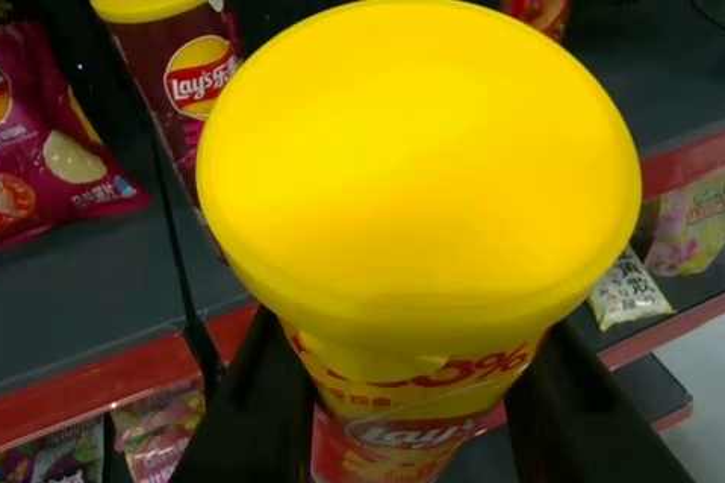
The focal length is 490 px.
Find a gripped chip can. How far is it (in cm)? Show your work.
Pixel: (170, 32)
Edge pixels: (145, 99), (235, 53)
Apparent span = √((235 − 145)² + (99 − 53)²) = 101 px
True span ≈ 5.8 cm
Depth = focal length × true span / apparent span = 490 × 5.8 / 101 = 28.1 cm
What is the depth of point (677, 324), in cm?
82.6
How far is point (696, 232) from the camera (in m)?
0.809
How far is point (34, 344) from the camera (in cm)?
36.6
